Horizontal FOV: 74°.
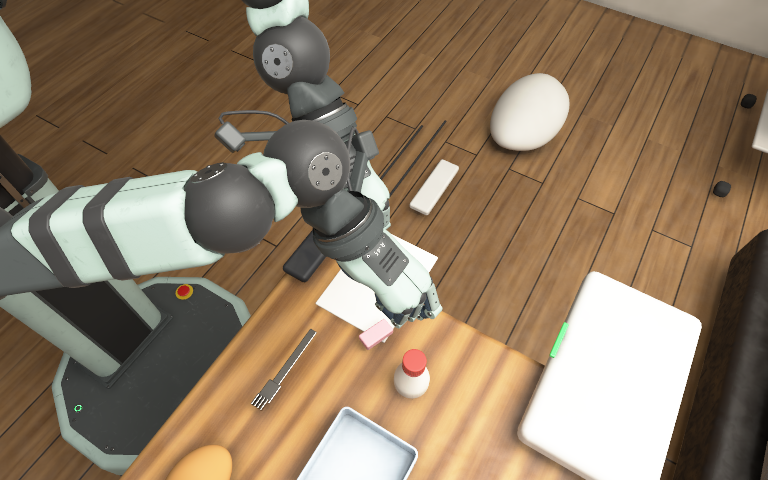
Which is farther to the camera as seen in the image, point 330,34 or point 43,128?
point 330,34

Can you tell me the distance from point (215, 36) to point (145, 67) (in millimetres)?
358

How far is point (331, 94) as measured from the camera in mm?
482

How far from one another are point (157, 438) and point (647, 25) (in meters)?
2.76

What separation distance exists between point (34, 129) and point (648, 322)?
2.35 meters

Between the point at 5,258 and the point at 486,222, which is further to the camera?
the point at 486,222

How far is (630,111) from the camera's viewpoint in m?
2.19

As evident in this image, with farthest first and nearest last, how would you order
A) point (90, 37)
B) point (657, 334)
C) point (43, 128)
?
1. point (90, 37)
2. point (43, 128)
3. point (657, 334)

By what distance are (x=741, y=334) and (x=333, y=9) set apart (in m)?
2.21

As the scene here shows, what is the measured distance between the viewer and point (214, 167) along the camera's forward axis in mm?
381

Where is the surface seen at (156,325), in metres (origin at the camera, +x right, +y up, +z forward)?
(-0.601, -0.226, 1.358)

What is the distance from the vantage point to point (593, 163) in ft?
6.66

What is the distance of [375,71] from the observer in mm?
2324

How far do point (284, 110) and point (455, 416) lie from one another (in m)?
1.74

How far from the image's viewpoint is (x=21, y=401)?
4.960 feet

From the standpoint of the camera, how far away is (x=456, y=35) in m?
2.47

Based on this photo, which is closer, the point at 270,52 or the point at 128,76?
the point at 270,52

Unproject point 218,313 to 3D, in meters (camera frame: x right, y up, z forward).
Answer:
(-0.451, -0.200, 1.401)

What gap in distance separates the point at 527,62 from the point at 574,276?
1123 mm

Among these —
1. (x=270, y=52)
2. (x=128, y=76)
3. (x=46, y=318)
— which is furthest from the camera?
(x=128, y=76)

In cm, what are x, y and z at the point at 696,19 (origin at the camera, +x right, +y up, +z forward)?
(147.7, 104.2, 242.9)

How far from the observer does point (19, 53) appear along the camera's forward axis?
594 millimetres

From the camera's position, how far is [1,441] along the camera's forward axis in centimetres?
145.1
